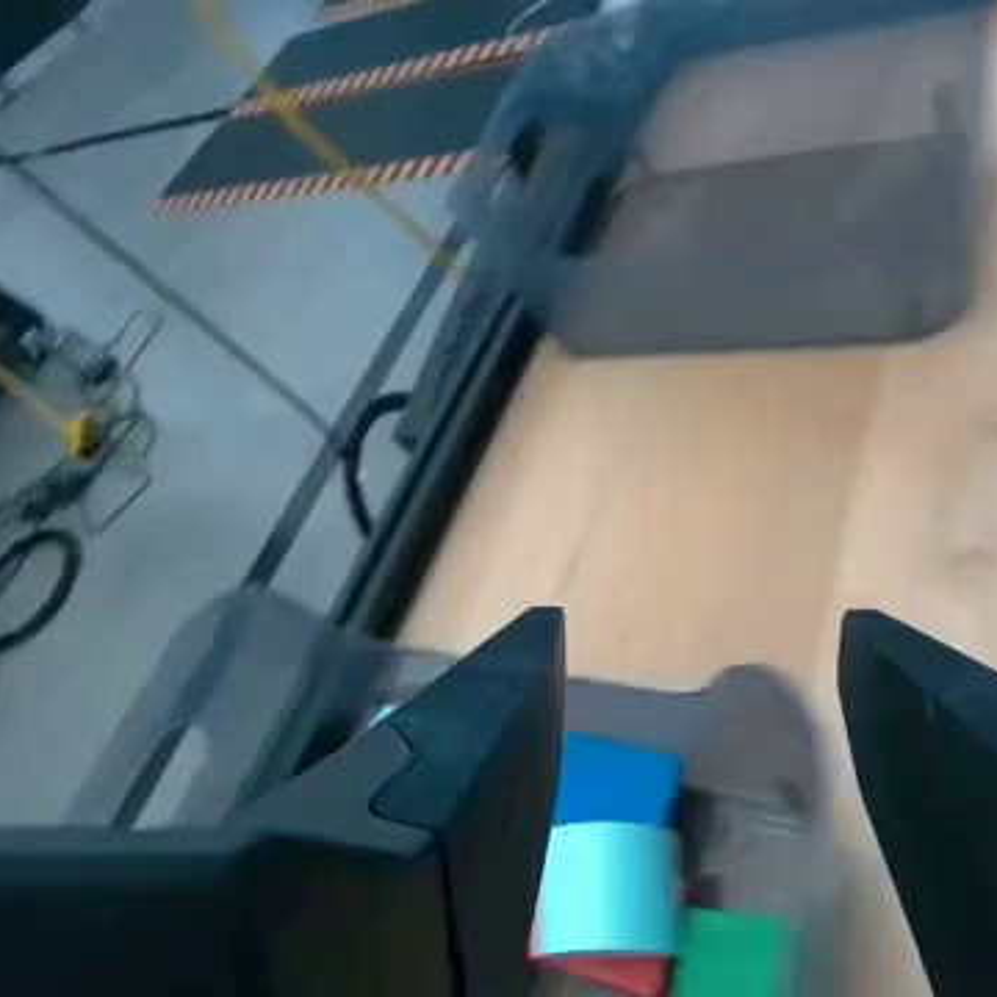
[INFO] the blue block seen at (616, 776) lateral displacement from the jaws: 0.011 meters left
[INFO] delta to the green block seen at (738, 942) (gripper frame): 0.018 meters right, then 0.113 meters down, then 0.067 meters forward
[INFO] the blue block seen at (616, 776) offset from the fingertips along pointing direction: 0.109 meters
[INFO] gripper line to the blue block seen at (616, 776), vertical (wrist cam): 0.097 meters down
